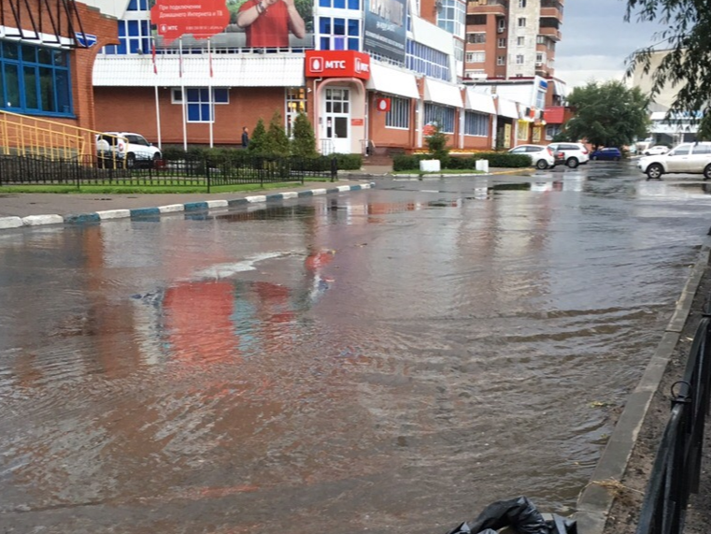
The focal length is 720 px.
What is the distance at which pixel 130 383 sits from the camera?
5309 millimetres

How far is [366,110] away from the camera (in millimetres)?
47929

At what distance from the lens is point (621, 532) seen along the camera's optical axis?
3.28 meters

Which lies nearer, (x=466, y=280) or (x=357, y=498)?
(x=357, y=498)

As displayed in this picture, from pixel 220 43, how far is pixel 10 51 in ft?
62.9

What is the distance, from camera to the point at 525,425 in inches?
180

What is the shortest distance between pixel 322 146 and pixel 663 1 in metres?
37.7

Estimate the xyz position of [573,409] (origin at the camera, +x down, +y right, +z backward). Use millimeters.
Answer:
(960, 1472, -4836)

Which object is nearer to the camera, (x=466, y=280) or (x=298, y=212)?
(x=466, y=280)

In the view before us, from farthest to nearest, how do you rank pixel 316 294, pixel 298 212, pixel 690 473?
pixel 298 212 → pixel 316 294 → pixel 690 473

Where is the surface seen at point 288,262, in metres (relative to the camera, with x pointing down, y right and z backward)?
(-0.07, -0.98, -10.57)

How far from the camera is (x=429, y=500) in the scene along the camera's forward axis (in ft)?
12.0

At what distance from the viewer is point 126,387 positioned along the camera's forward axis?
523cm

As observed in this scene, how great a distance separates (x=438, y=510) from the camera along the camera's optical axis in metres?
3.55

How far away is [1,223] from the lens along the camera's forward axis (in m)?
14.2

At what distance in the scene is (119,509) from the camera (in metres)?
3.58

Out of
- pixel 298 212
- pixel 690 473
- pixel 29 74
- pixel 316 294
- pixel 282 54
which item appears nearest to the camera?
pixel 690 473

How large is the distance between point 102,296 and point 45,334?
1604 mm

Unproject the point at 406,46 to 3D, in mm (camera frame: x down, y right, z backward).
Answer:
(-17194, 4017, -56209)

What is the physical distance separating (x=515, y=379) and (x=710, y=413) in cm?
136

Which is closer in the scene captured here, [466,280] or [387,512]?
[387,512]

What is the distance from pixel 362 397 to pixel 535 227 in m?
10.9

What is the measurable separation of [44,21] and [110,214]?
58.5ft
